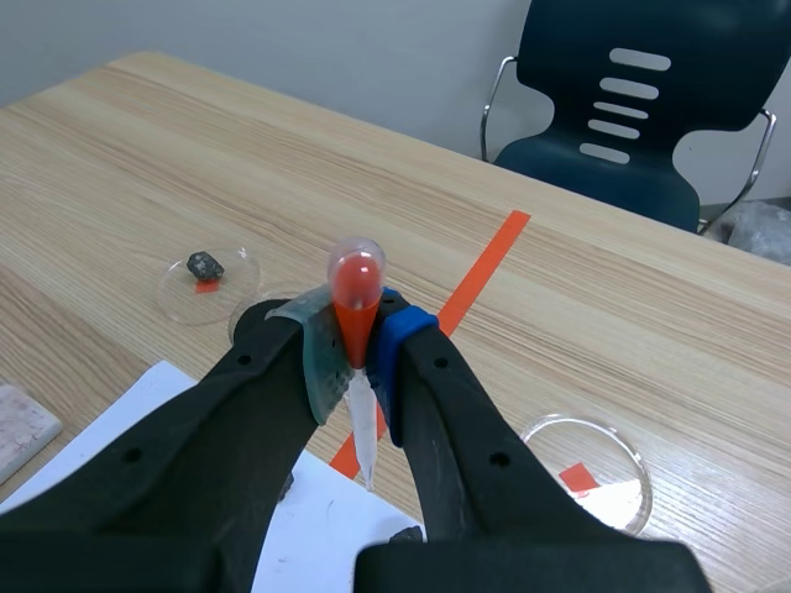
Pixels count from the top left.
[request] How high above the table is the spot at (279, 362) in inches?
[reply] It's 10.0 inches up.
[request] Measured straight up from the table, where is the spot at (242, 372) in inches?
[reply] It's 10.2 inches up.
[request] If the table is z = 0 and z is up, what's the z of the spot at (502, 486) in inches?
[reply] It's 10.5 inches up.
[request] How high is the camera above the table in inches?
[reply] The camera is at 13.0 inches.
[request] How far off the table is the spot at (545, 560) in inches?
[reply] Its height is 11.0 inches.
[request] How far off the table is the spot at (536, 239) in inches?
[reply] It's 0.0 inches up.
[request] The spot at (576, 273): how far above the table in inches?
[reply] It's 0.0 inches up.
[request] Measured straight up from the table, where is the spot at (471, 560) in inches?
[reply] Its height is 11.1 inches.
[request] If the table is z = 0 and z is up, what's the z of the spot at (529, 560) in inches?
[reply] It's 11.1 inches up.
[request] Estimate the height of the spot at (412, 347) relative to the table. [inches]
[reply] It's 9.9 inches up.
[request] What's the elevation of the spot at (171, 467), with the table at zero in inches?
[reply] Its height is 10.5 inches.
